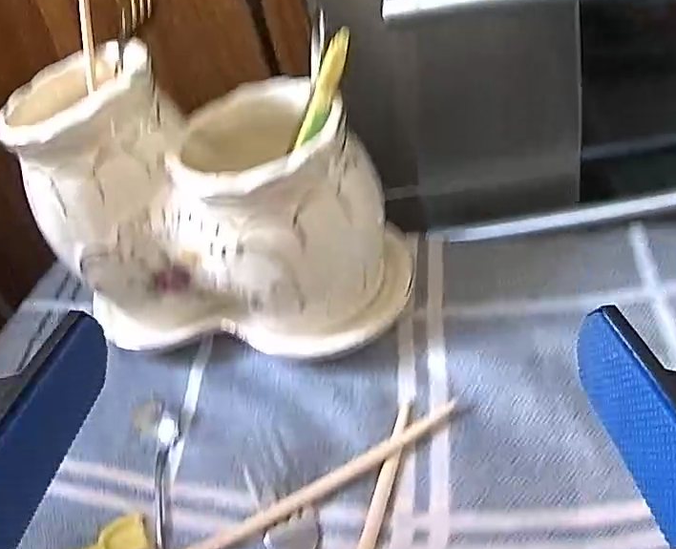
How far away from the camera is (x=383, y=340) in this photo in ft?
0.99

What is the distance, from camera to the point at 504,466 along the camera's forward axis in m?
0.24

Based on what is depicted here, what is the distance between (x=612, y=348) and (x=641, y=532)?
15.0 cm

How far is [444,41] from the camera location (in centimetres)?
41.2

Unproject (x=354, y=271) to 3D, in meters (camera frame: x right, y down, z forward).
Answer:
(0.007, -0.001, 0.263)

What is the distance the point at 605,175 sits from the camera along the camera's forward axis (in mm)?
496

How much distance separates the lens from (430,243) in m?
0.34

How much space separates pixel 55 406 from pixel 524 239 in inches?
11.19

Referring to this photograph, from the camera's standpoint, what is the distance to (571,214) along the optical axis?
1.574 feet

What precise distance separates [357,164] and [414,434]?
0.406 feet

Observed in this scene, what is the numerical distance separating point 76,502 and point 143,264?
130 millimetres

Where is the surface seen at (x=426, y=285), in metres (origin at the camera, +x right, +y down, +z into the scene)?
(0.048, 0.007, 0.321)

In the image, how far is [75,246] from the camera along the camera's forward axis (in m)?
0.26

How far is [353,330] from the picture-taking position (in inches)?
11.02

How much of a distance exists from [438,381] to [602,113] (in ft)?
1.01

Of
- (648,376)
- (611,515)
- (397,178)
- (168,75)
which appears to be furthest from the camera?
(397,178)

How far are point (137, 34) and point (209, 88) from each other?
0.07 m

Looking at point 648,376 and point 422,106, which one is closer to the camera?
point 648,376

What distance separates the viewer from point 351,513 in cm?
23.9

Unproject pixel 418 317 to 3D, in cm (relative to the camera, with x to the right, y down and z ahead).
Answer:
(4.2, 2.3, 30.7)

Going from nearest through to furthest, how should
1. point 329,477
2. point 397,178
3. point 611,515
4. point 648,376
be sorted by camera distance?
point 648,376 → point 611,515 → point 329,477 → point 397,178

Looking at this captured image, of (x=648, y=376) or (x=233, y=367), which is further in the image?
(x=233, y=367)

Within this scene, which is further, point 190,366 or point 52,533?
point 190,366
